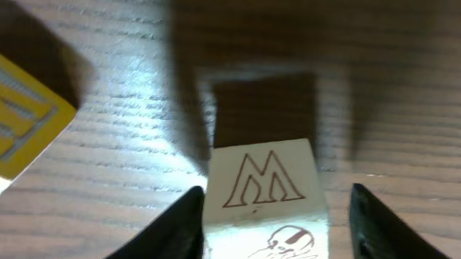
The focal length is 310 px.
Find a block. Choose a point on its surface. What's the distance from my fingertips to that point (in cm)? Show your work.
Where the fingertips would meet: at (271, 212), depth ~ 9.5 cm
Block: at (266, 209), depth ~ 7.5 cm
Forward = object depth - fingertip depth = 7.5 - 9.5 = -2.0 cm
Right of the fingertips ~ -0.1 cm
Down from the fingertips ~ -0.8 cm
Distance = sqrt(forward**2 + right**2 + down**2) = sqrt((-2.0)**2 + (-0.1)**2 + (-0.8)**2) = 2.2 cm
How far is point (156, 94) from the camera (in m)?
0.088
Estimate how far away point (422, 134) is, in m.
0.102
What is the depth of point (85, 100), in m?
0.088
